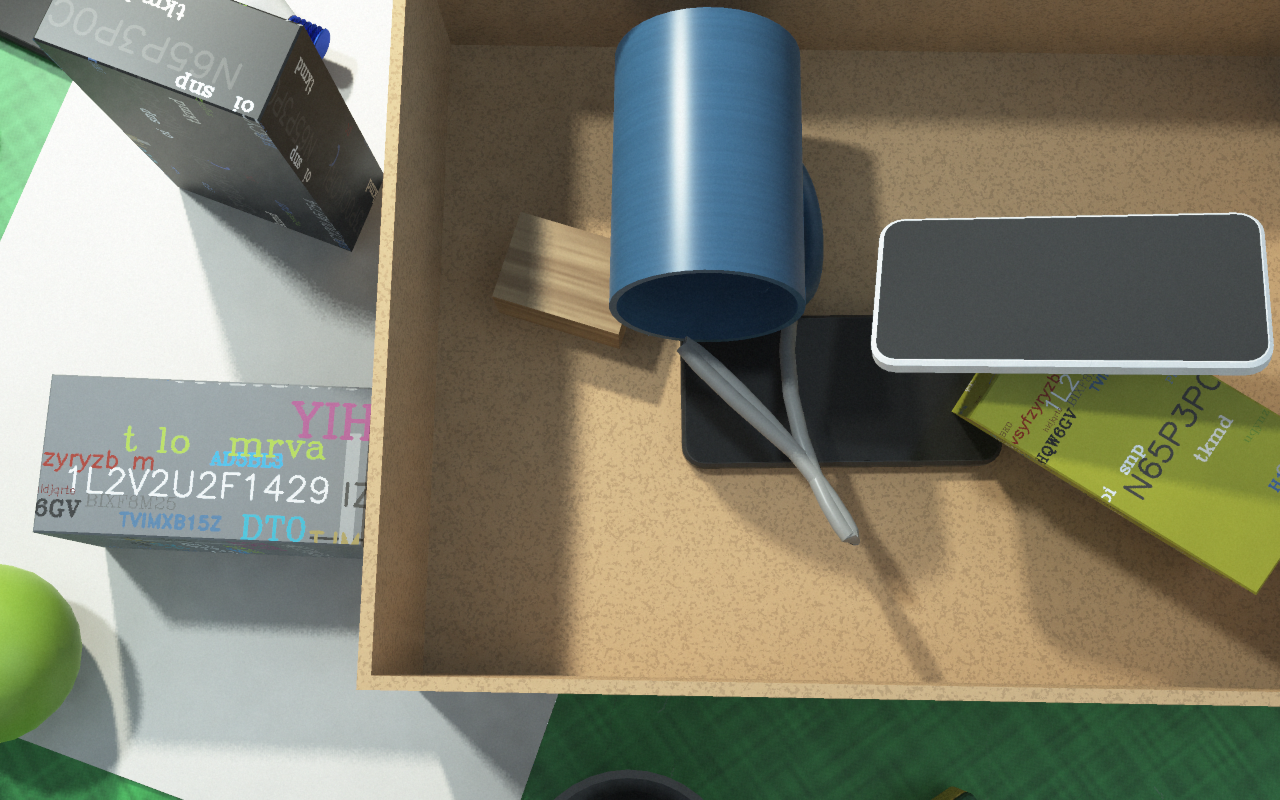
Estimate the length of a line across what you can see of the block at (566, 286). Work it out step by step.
Actual size ≈ 4.5 cm
Edges: (554, 328), (583, 230)
Apparent size = √((583 - 554)² + (328 - 230)²) = 102 px
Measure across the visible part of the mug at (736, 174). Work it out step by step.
Actual size ≈ 8.0 cm
Edges: (612, 172), (809, 176)
Apparent size = √((809 - 612)² + (176 - 172)²) = 197 px
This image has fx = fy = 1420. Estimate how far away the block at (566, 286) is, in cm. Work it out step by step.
Distance from the camera = focal length × actual size / apparent size = 1420 × 4.5 / 102 = 62.6 cm
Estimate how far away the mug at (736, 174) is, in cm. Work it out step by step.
Distance from the camera = focal length × actual size / apparent size = 1420 × 8.0 / 197 = 57.7 cm
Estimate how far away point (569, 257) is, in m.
0.616
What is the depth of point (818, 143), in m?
0.655
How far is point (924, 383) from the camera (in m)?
0.626
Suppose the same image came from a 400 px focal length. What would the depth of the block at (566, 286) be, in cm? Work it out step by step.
Distance from the camera = focal length × actual size / apparent size = 400 × 4.5 / 102 = 17.6 cm
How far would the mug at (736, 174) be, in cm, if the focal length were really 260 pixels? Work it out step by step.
Distance from the camera = focal length × actual size / apparent size = 260 × 8.0 / 197 = 10.6 cm
